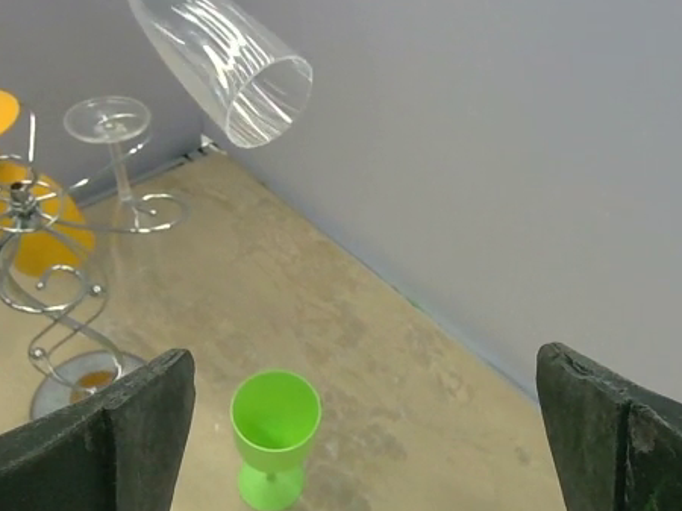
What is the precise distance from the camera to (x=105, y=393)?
11.5 centimetres

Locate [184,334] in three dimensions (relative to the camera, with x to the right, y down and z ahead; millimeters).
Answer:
(-206, 105, 789)

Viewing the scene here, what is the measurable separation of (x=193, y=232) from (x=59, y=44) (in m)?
0.305

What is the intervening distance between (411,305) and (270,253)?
0.226 metres

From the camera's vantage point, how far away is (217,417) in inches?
28.01

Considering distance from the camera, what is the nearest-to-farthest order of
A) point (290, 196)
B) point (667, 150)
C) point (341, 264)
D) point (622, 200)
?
point (667, 150)
point (622, 200)
point (341, 264)
point (290, 196)

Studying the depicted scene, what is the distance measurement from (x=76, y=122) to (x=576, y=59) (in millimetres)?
457

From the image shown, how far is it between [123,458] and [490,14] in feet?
1.993

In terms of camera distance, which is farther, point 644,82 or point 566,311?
point 566,311

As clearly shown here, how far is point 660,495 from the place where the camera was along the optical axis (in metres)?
0.083

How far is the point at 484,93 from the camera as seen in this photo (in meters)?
0.654

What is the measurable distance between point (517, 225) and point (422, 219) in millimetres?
147

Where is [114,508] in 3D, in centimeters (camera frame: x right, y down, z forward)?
(-4.0, 4.4, 10.3)

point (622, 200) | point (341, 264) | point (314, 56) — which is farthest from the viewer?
point (341, 264)

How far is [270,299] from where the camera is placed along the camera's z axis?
2.778 ft

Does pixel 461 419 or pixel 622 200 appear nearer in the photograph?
pixel 622 200

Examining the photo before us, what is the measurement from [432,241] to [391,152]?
0.432ft

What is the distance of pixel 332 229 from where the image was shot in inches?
37.41

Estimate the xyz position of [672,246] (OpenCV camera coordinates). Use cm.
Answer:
(32.9, -0.9, 57.6)

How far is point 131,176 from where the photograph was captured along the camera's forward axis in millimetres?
1028

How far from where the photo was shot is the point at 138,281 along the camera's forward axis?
0.841 meters

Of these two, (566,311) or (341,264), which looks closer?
(566,311)

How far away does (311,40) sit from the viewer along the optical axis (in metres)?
0.802
